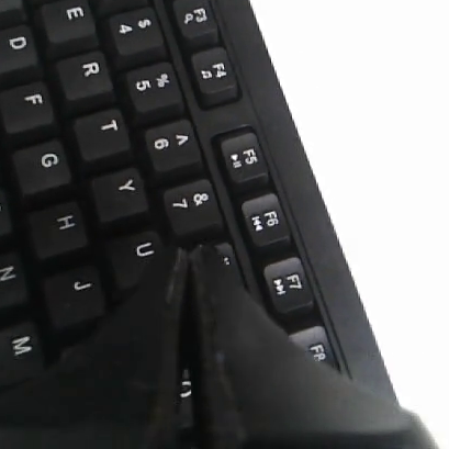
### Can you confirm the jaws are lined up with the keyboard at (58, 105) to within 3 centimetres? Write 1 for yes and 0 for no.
0

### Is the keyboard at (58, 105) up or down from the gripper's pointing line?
up

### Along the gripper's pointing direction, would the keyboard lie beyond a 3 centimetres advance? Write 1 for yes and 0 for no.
1

